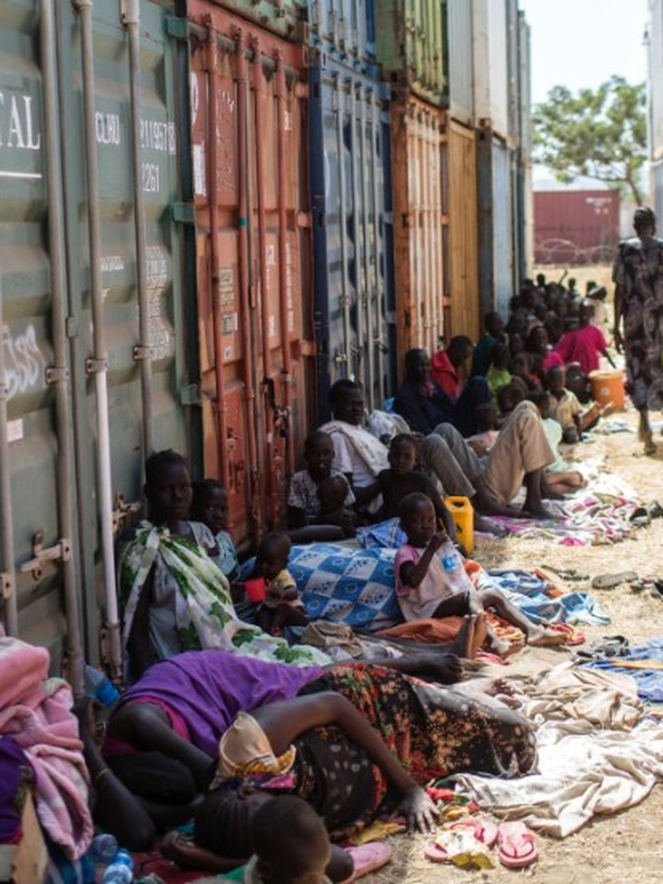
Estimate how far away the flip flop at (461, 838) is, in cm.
481.6
